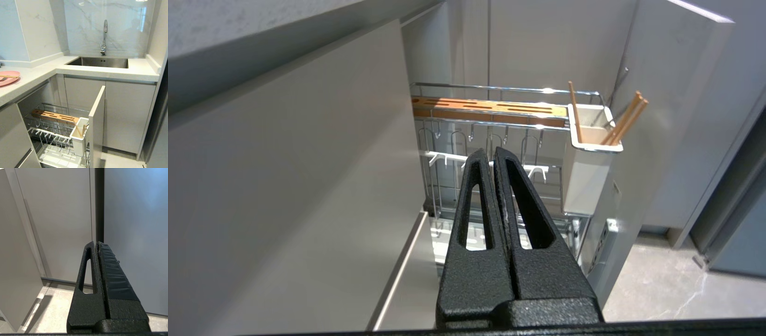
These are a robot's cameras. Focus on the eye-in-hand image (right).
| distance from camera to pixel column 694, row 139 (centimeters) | 78.3 |
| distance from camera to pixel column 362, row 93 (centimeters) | 32.9 |
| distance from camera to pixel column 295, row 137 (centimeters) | 23.9 |
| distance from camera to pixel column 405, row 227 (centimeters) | 49.4 |
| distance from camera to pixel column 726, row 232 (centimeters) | 85.9 |
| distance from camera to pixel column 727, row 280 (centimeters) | 91.1 |
